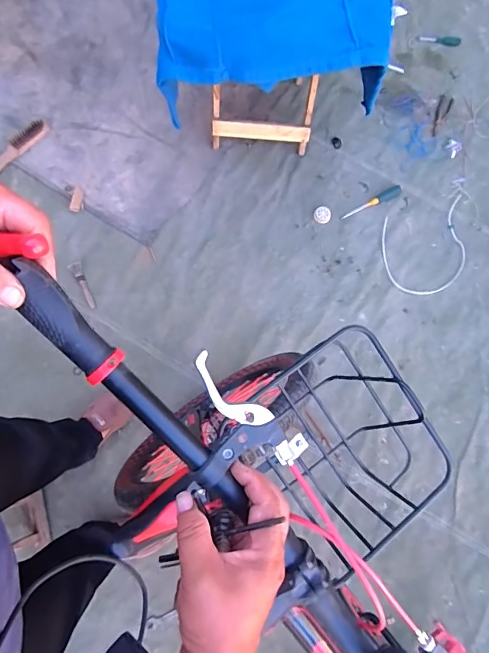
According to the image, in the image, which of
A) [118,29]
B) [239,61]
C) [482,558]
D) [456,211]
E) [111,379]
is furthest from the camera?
[118,29]

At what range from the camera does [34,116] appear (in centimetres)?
142.2

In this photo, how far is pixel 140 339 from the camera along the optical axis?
122.8 centimetres

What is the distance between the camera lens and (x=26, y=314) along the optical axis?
0.31 meters

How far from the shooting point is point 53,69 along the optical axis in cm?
144.2

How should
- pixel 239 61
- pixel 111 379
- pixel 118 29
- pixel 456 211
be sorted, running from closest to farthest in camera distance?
pixel 111 379
pixel 239 61
pixel 456 211
pixel 118 29

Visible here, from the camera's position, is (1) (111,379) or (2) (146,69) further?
(2) (146,69)

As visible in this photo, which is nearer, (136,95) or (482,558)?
(482,558)

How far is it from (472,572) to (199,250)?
1.15 metres

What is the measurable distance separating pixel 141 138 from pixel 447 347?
1154 mm

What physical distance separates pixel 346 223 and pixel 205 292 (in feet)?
1.60

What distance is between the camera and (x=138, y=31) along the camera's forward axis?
1473 mm

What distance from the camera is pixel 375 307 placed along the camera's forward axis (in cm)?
127.0

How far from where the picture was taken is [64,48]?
1.46 metres

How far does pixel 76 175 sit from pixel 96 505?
39.68 inches

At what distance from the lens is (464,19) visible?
56.57 inches

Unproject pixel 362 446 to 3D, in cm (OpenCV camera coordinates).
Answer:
(33.2, 33.7, 119.7)

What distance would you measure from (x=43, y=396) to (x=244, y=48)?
3.308 feet

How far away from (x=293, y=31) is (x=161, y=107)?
62.3cm

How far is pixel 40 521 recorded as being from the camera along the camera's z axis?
3.624 ft

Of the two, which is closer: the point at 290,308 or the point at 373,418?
the point at 373,418

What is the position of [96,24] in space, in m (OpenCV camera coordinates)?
(-0.523, -1.066, 1.496)

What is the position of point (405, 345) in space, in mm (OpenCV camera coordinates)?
(473, 55, 1247)
